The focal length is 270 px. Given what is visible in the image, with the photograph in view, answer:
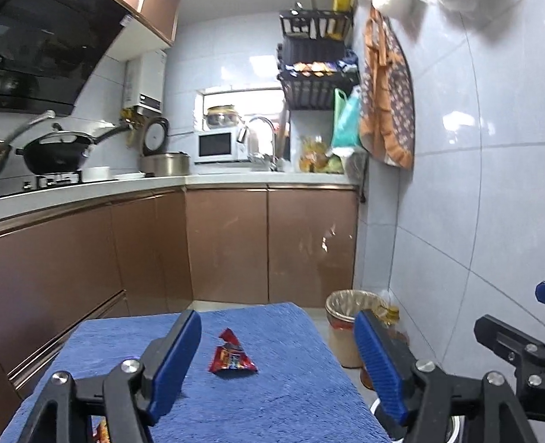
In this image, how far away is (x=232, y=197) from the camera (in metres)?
1.345

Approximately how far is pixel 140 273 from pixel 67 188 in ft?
1.611

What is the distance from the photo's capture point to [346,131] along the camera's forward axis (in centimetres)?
103.8

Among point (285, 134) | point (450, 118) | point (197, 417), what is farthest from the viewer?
point (285, 134)

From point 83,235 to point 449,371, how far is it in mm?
1120

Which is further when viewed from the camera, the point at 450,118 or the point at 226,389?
the point at 450,118

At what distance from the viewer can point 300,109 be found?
1742mm

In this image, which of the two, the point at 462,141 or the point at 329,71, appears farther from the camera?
the point at 329,71

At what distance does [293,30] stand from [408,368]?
166.4 cm

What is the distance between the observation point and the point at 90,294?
65.6cm

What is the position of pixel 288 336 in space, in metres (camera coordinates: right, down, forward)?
(0.033, 0.244, 0.524)

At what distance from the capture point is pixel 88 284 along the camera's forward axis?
65.1 cm

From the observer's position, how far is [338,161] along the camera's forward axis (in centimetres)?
141.2

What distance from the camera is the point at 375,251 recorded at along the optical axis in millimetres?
1137

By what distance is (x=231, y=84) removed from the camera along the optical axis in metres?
1.798

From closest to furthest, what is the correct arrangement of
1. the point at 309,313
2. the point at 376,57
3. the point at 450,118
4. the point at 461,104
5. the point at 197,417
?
the point at 197,417, the point at 461,104, the point at 450,118, the point at 376,57, the point at 309,313

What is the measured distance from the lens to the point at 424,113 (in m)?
0.757

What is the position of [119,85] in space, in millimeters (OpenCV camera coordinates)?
(-1033, -939, 1403)

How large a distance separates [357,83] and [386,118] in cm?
34.1

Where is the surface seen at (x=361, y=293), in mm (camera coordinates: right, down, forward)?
(415, 329, 1146)

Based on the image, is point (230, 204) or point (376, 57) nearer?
point (376, 57)

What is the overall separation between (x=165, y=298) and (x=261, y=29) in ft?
6.559

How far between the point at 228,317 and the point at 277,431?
34.2cm
